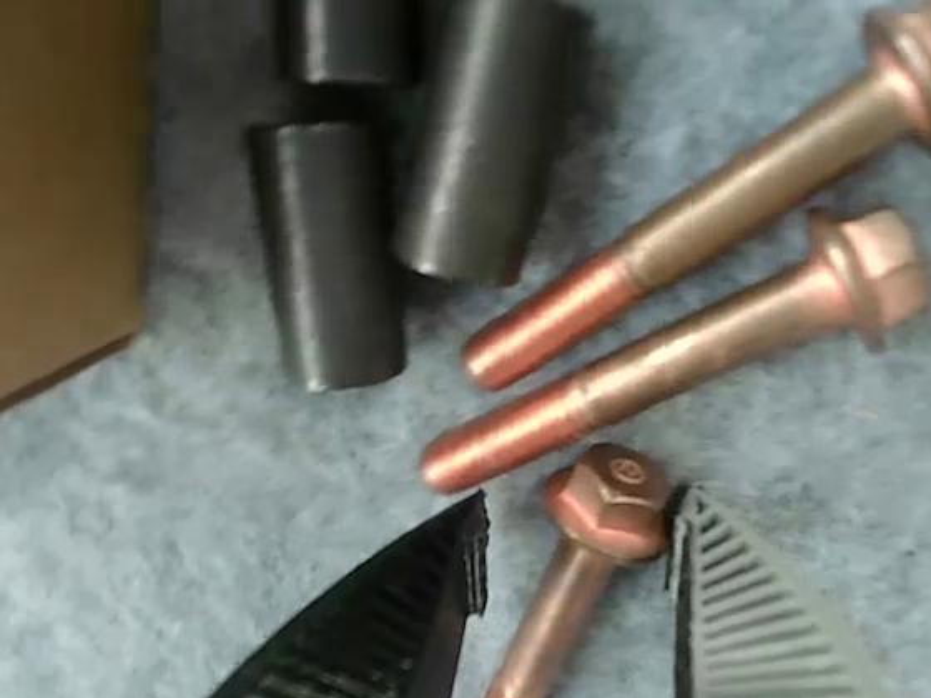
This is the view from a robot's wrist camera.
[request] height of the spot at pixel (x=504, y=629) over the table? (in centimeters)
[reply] 0.0
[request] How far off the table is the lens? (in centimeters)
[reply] 10.9
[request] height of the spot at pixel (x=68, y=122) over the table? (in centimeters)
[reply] 1.6
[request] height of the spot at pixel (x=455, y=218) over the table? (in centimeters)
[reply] 1.6
